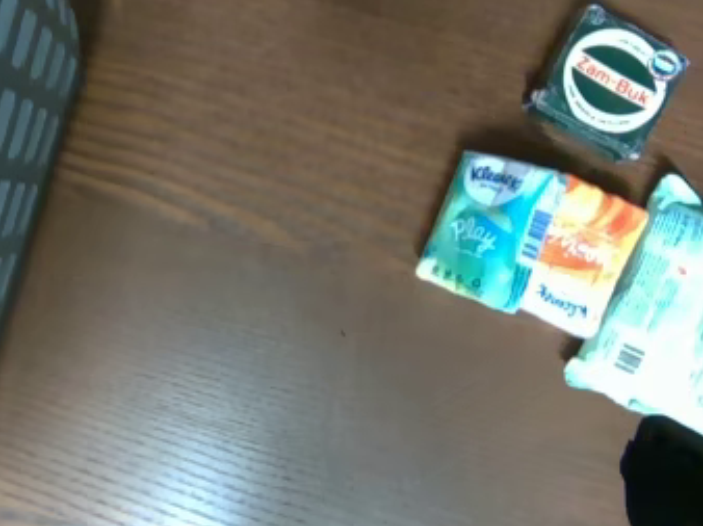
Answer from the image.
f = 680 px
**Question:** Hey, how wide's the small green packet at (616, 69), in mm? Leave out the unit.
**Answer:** 63

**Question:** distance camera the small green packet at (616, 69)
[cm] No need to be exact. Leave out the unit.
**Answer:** 36

